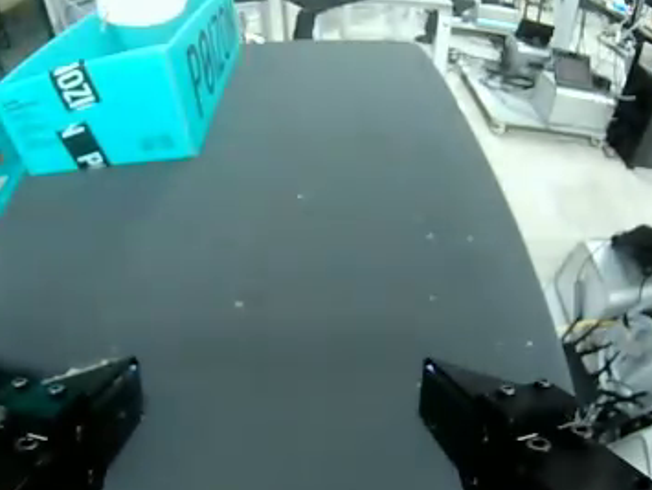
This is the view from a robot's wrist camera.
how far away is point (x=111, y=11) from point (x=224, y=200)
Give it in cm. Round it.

25 cm

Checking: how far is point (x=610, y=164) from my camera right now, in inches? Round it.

66 in

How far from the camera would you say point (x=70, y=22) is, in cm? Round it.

257 cm

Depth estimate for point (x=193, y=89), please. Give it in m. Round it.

0.44 m

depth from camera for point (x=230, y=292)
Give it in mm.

340 mm

